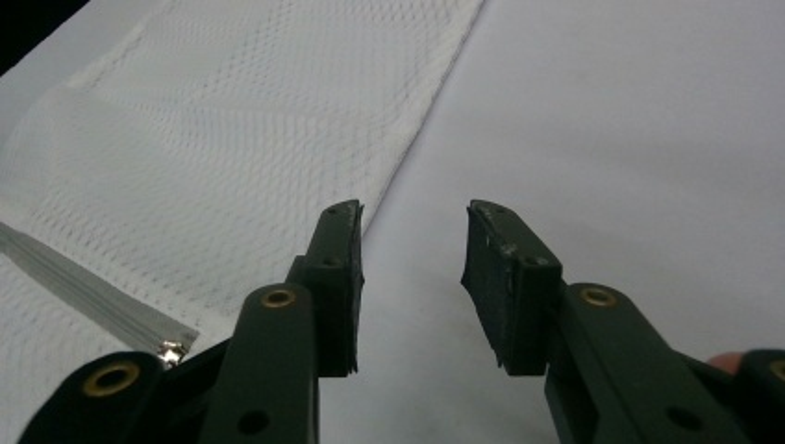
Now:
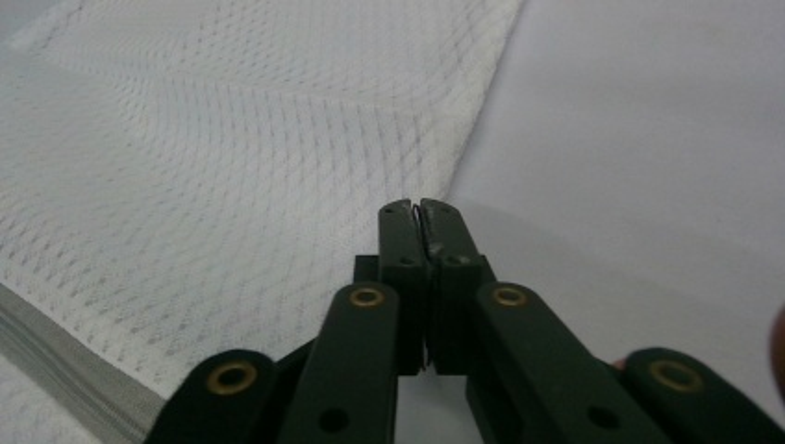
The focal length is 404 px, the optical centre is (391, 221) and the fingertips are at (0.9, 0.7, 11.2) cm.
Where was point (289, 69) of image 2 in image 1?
[285, 100]
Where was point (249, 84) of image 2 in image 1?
[253, 114]
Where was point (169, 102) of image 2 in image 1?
[191, 126]
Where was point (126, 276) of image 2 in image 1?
[152, 248]
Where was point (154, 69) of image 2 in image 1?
[181, 102]
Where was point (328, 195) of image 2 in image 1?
[303, 193]
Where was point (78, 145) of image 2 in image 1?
[118, 162]
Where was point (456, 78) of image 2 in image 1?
[403, 108]
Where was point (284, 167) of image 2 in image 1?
[274, 174]
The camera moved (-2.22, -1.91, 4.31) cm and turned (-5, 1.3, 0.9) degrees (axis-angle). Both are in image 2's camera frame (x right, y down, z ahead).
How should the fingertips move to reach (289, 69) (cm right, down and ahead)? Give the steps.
In image 1: (285, 100)
Lens distortion: small, but there's too little parallax to triangulate reliably
Estimated depth: about 17.0 cm
Right of the camera = (x - centre x) * depth / focal length = (289 - 391) * 17.0 / 404 = -4.3 cm
Down from the camera = (y - centre y) * depth / focal length = (69 - 221) * 17.0 / 404 = -6.4 cm
From the fingertips = (right, down, depth) - fingertips = (-4.3, -6.4, 17.0) - (0.9, 0.7, 11.2) = (-5.2, -7.1, 5.8) cm
Between the fingers? no
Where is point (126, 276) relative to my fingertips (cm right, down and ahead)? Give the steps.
In image 1: (152, 248)
Lens distortion: small
Corrected for the turn = (152, 248) rotated by (5, -1.3, -0.9) degrees = (140, 217)
Disparity in y = 217 - 276 = -59 px
Pixels from centre = 217 - 221 = -4 px
Depth = (focal length * move down - pixels from centre * move ahead) / disparity = (404 * (-1.91) - (-4) * 4.31) / (-59) = (-771.64 - (-17.24)) / (-59) = -754.4 / (-59) = 12.8 cm
Right of the camera = (x - centre x) * depth / focal length = (126 - 391) * 12.8 / 404 = -8.4 cm
Down from the camera = (y - centre y) * depth / focal length = (276 - 221) * 12.8 / 404 = 1.7 cm
From the fingertips = (right, down, depth) - fingertips = (-8.4, 1.7, 12.8) - (0.9, 0.7, 11.2) = (-9.3, 1.0, 1.6) cm
Between the fingers? no
